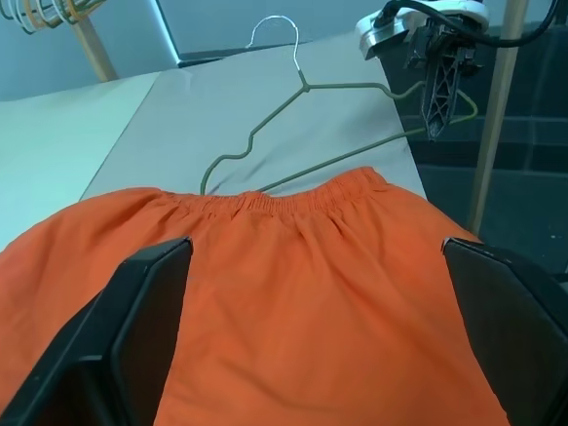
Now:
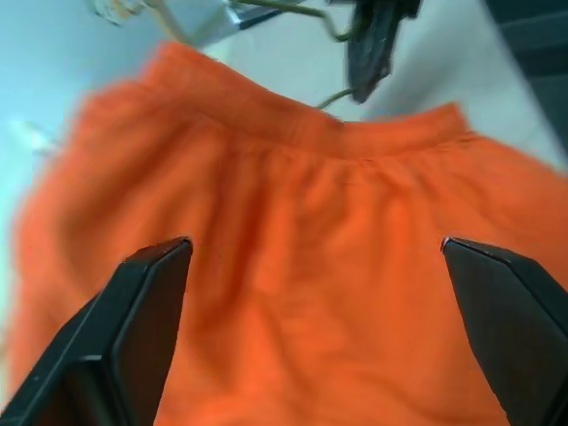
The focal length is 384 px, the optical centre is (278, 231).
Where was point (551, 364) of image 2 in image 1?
on the gripper
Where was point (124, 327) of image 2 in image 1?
on the gripper
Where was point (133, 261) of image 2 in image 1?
on the gripper
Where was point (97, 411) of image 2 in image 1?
on the gripper
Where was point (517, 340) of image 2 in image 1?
on the gripper
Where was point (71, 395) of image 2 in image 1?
on the gripper
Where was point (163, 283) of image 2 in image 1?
on the gripper
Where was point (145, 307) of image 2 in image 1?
on the gripper
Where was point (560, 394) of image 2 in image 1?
on the gripper
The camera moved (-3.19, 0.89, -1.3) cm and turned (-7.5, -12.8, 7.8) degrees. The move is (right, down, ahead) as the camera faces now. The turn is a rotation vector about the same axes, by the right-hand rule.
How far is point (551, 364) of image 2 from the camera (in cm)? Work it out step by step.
Same point in image 1: it moves with the camera, so can't triangulate
Depth by eye ≈ 6.5 cm
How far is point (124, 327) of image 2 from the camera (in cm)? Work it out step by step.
Same point in image 1: it moves with the camera, so can't triangulate
Depth by eye ≈ 6.3 cm
